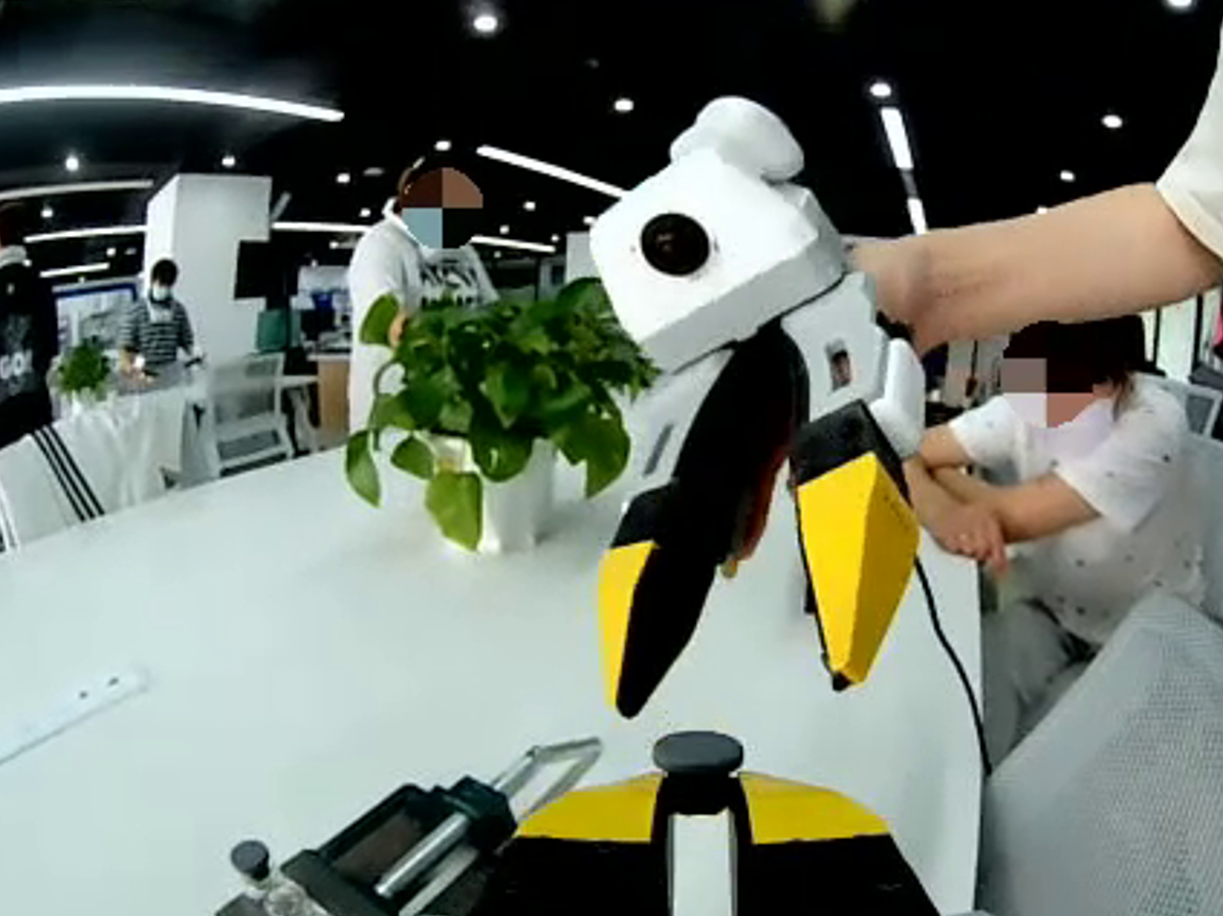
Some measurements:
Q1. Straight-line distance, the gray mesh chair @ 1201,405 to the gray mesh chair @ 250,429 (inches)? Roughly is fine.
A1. Around 149 inches, point to point.

